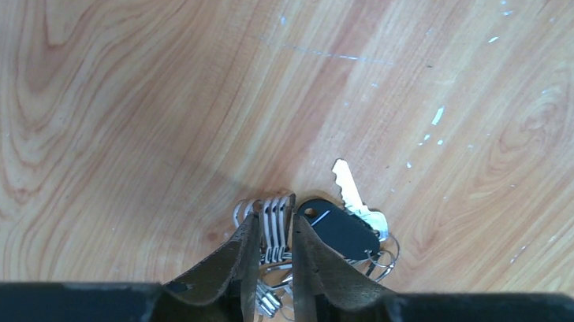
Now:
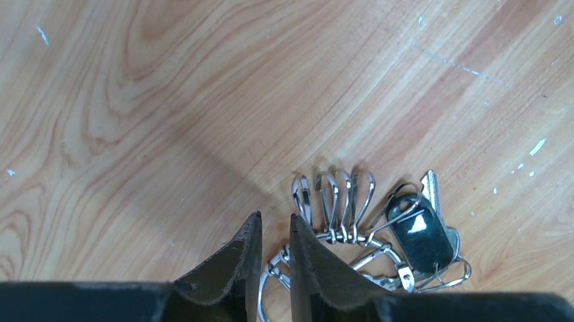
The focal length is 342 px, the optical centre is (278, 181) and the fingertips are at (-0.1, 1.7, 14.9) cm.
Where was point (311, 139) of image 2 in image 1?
[214, 152]
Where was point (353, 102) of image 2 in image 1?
[243, 110]
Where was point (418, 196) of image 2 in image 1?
[328, 191]
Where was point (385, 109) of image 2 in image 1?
[275, 110]
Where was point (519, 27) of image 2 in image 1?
[383, 7]
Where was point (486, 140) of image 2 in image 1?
[384, 119]
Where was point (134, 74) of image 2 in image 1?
[34, 126]
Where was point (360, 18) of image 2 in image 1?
[225, 31]
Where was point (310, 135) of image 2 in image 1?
[211, 148]
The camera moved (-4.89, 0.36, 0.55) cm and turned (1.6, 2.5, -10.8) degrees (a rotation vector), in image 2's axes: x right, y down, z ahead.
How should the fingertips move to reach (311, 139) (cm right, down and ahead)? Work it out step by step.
Same point in image 1: (214, 152)
Lens distortion: small
Corrected for the turn = (214, 152) rotated by (-1.6, -2.5, 10.8) degrees = (204, 148)
Parallax in x = 204 - 311 = -107 px
Pixels from centre = 204 - 278 = -74 px
Depth = (focal length * move right - pixels from centre * move ahead) / parallax = (342 * (-4.89) - (-74) * 0.55) / (-107) = (-1672.38 - (-40.7)) / (-107) = -1631.68 / (-107) = 15.2 cm
Right of the camera = (x - centre x) * depth / focal length = (311 - 278) * 15.2 / 342 = 1.5 cm
Down from the camera = (y - centre y) * depth / focal length = (139 - 181) * 15.2 / 342 = -1.9 cm
From the fingertips = (right, down, depth) - fingertips = (1.5, -1.9, 15.2) - (-0.1, 1.7, 14.9) = (1.6, -3.6, 0.3) cm
Would the fingertips close on that exact spot? no
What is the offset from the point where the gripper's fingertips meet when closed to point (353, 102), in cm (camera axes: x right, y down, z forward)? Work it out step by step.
Same point in image 1: (243, 110)
Lens distortion: small
Corrected for the turn = (243, 110) rotated by (-1.6, -2.5, 10.8) degrees = (241, 113)
Parallax in x = 241 - 353 = -112 px
Pixels from centre = 241 - 278 = -37 px
Depth = (focal length * move right - pixels from centre * move ahead) / parallax = (342 * (-4.89) - (-37) * 0.55) / (-112) = (-1672.38 - (-20.35)) / (-112) = -1652.03 / (-112) = 14.8 cm
Right of the camera = (x - centre x) * depth / focal length = (353 - 278) * 14.8 / 342 = 3.2 cm
Down from the camera = (y - centre y) * depth / focal length = (102 - 181) * 14.8 / 342 = -3.4 cm
From the fingertips = (right, down, depth) - fingertips = (3.2, -3.4, 14.8) - (-0.1, 1.7, 14.9) = (3.3, -5.1, -0.1) cm
Would the fingertips close on that exact spot? no
